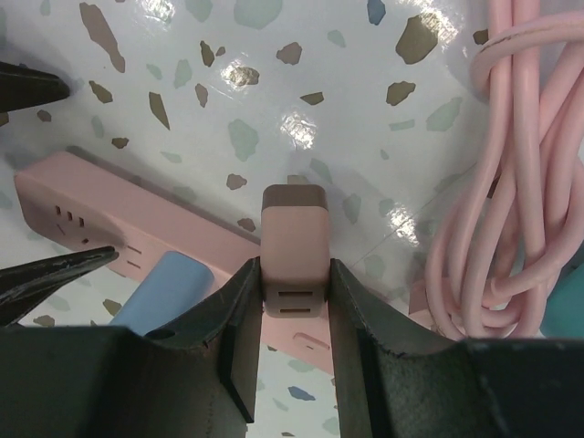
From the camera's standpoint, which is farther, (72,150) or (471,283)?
(72,150)

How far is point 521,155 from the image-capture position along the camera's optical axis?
121 mm

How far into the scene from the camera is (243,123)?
169 mm

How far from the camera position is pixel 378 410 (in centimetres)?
6.1

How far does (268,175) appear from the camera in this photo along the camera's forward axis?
0.179 m

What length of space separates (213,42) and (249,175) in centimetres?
6.2

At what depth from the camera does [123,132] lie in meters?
0.184

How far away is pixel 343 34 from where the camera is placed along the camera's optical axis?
0.473ft

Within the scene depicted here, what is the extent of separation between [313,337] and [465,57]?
0.138 m

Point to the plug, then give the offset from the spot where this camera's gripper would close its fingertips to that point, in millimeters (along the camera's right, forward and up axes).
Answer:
(294, 233), offset (0, -15, 15)

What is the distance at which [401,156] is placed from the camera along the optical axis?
0.162 metres

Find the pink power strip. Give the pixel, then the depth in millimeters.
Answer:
(82, 205), 166 millimeters

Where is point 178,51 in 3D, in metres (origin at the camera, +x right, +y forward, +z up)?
(-0.054, 0.160, 0.078)

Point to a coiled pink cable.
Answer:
[506,182]

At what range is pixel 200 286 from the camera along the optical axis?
6.29 inches

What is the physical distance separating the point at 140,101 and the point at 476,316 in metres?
0.181

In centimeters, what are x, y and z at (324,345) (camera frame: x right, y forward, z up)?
(1.2, 17.6, -5.9)

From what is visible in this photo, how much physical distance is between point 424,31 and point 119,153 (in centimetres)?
15.8

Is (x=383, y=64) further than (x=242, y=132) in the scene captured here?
No

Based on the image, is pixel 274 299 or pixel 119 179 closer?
pixel 274 299

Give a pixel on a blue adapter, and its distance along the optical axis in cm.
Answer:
(169, 287), 15.1 cm
